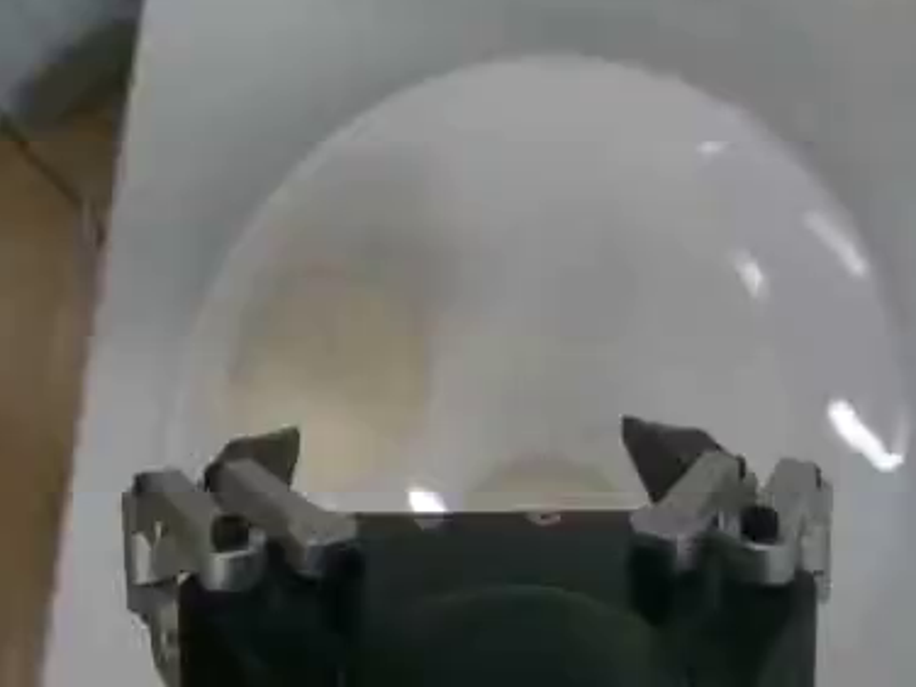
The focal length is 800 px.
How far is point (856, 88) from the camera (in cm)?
36.7
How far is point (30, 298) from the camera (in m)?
1.019
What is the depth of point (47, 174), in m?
1.020
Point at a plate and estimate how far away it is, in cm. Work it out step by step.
Position in the image: (546, 281)
Endpoints: (214, 291), (874, 274)
Size in pixels = √((874 − 214)² + (291 − 274)²) = 660 px
Physical size ≈ 27.7 cm
Distance = focal length × physical size ÷ size in pixels = 800 × 27.7 ÷ 660 = 33.6 cm
